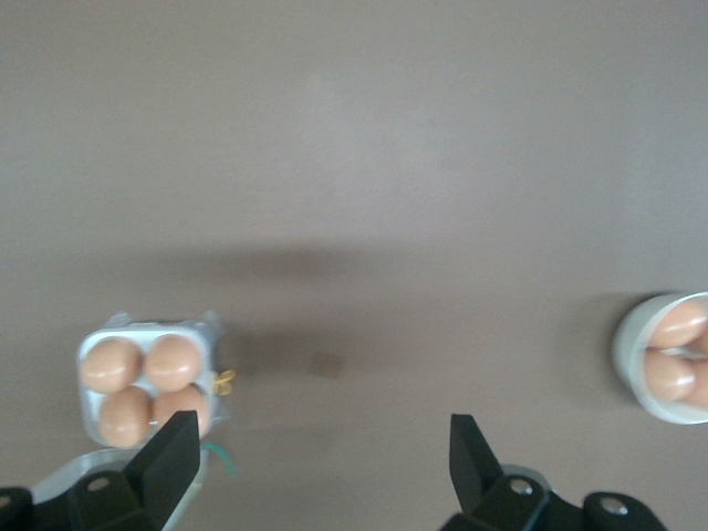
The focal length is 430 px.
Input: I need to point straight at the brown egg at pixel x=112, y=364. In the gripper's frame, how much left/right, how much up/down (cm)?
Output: left: 17.2 cm, down: 3.2 cm
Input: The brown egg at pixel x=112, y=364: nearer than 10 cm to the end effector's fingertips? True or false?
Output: false
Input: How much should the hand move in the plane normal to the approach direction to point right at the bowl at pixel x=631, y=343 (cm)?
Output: right: 25.7 cm, down: 3.3 cm
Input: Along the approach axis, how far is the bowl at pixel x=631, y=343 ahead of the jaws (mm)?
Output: about 209 mm
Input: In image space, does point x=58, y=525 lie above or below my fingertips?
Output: below
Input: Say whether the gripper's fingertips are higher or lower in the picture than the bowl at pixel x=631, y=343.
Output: lower
